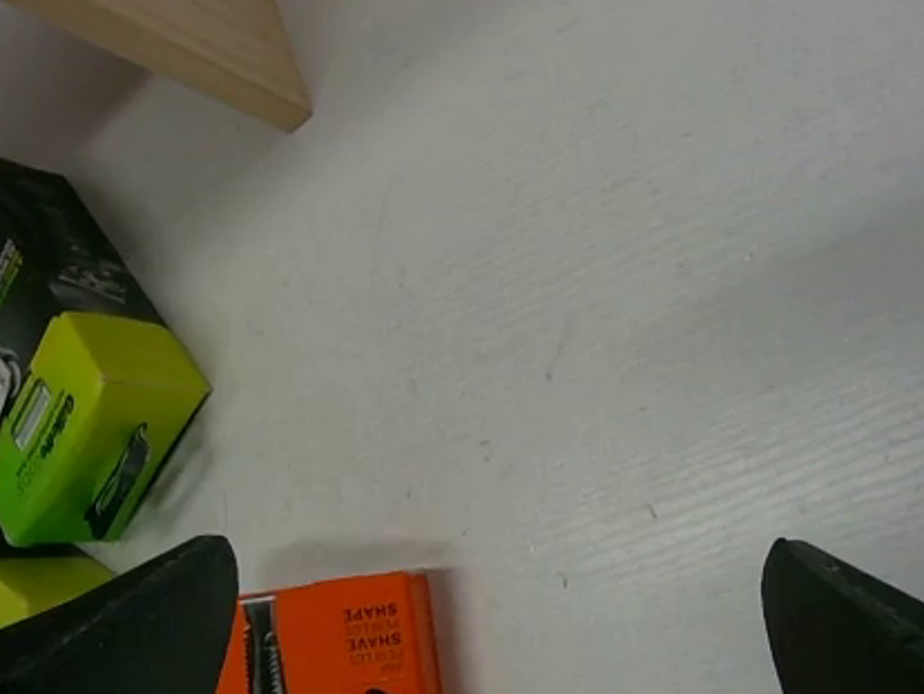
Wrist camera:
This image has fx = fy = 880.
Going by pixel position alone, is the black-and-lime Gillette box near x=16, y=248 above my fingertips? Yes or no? yes
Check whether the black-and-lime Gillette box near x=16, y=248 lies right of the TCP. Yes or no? no
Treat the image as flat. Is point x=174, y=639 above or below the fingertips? below
